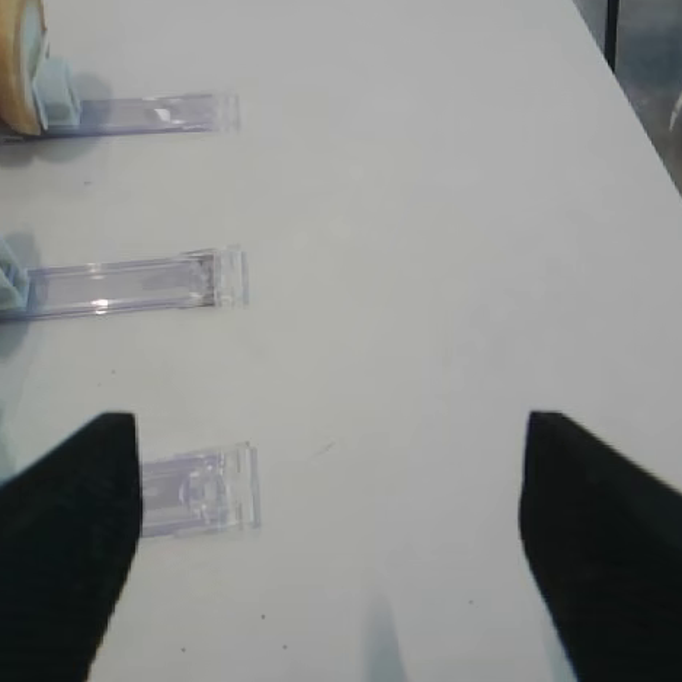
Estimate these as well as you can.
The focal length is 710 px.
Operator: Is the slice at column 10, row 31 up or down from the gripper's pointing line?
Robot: Shift up.
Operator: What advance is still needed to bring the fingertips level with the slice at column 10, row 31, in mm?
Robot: Still 281 millimeters.
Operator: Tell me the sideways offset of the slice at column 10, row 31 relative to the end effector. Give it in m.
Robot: About 0.159 meters to the left, I think.
